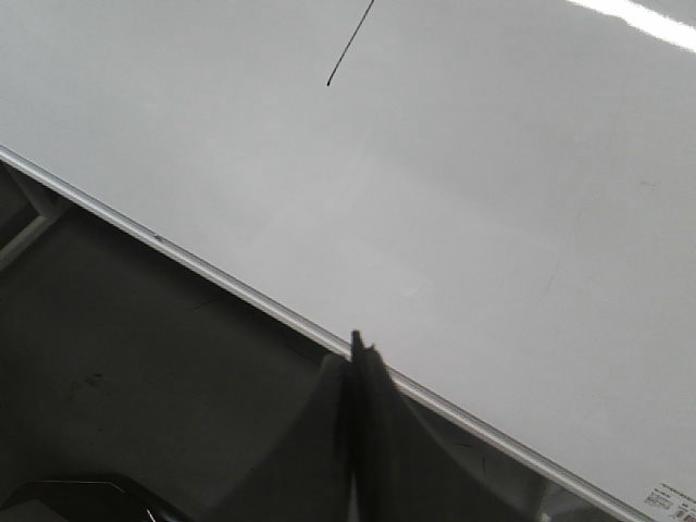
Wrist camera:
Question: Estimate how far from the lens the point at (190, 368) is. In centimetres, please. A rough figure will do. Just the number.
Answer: 121

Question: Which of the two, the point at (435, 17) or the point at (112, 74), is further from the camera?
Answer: point at (112, 74)

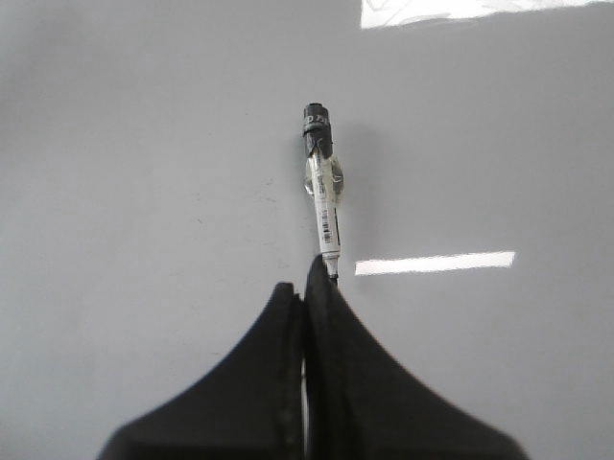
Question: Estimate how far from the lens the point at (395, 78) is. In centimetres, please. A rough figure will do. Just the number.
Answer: 39

